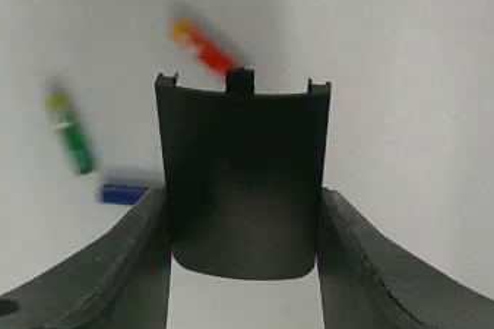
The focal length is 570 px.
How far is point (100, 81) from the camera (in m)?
0.29
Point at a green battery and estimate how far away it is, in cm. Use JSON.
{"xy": [63, 116], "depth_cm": 28.7}
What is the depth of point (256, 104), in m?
0.13
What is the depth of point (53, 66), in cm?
28.9
